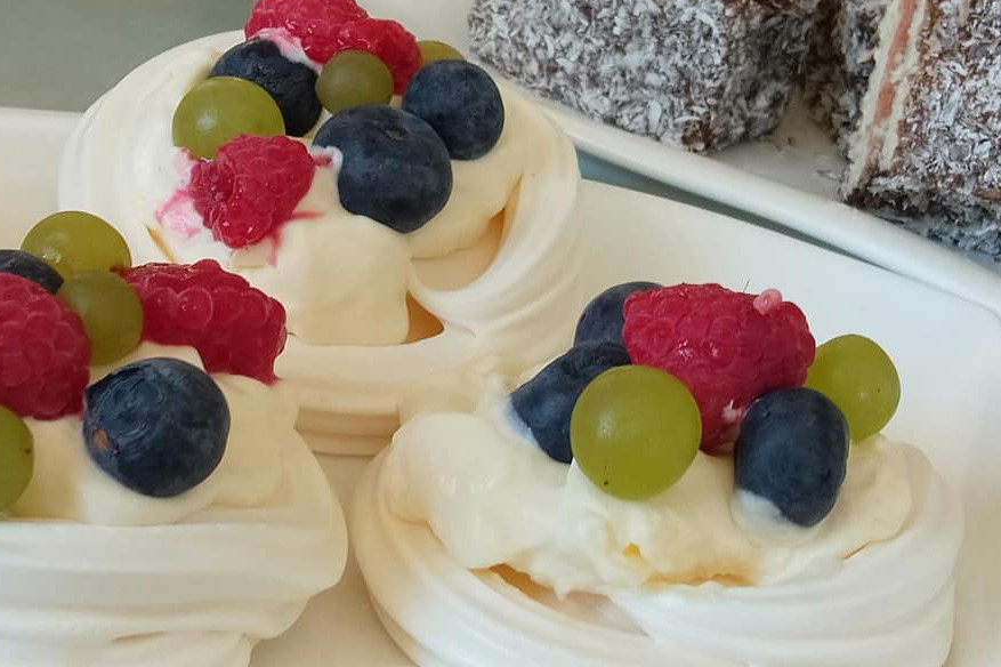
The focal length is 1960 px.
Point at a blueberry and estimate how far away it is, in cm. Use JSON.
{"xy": [156, 426], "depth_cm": 19.3}
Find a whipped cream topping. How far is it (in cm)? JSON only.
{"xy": [613, 525], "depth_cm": 21.1}
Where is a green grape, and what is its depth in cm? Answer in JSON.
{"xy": [635, 431], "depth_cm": 20.5}
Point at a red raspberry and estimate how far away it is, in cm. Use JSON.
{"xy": [719, 346], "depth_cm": 21.5}
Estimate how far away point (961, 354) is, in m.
0.281
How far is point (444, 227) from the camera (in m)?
0.253
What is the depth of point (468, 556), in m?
0.216
